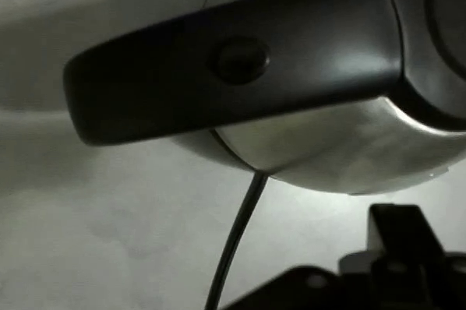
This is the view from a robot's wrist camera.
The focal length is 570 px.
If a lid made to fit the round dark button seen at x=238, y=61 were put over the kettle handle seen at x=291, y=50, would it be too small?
yes
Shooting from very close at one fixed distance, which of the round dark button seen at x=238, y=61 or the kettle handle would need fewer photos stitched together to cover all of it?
the round dark button
